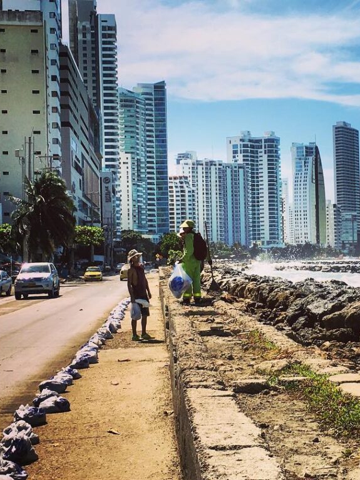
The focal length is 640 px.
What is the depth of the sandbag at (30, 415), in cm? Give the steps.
Edges: (14, 412), (46, 422)
Real span ~ 32.1 cm
Apparent span = sqrt((46 - 14)**2 + (422 - 412)**2) = 34 px
Distance = focal length * real span / apparent span = 640 * 32.1 / 34 = 604.2 cm
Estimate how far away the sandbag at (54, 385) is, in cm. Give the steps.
Edges: (39, 384), (67, 388)
Real span ~ 32.1 cm
Apparent span = sqrt((67 - 39)**2 + (388 - 384)**2) = 28 px
Distance = focal length * real span / apparent span = 640 * 32.1 / 28 = 733.7 cm
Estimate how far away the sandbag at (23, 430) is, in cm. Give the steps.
Edges: (3, 430), (39, 440)
Real span ~ 32.1 cm
Apparent span = sqrt((39 - 3)**2 + (440 - 430)**2) = 37 px
Distance = focal length * real span / apparent span = 640 * 32.1 / 37 = 555.2 cm
